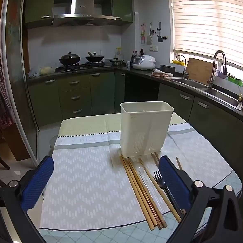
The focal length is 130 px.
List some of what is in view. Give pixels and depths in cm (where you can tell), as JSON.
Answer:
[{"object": "double sink", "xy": [216, 92]}, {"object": "black fork", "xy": [163, 184]}, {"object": "clear plastic spoon", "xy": [143, 177]}, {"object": "cloth-covered table", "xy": [86, 183], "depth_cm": 29.3}, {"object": "white plastic utensil holder", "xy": [145, 129], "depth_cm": 33.4}]

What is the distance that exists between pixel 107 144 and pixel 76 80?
1.426 m

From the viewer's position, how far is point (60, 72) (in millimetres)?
1480

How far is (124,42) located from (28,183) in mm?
2581

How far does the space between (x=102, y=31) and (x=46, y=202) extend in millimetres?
2520

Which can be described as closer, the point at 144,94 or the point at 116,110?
the point at 144,94

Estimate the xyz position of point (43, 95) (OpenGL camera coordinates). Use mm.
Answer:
(-1021, 349, -1416)

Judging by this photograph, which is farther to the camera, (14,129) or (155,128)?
(14,129)

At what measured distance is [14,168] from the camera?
3.175 feet

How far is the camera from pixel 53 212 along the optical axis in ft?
0.662

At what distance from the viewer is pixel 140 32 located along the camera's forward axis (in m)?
1.798

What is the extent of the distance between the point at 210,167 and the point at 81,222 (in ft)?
1.371

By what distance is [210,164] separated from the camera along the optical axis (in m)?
0.345

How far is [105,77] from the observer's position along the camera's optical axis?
1.795 meters

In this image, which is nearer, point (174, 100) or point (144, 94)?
point (174, 100)

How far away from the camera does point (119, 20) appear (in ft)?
5.205

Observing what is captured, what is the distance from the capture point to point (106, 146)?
0.421 meters

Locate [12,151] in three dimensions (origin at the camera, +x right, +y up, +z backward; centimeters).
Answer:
(-118.9, -33.8, -98.9)
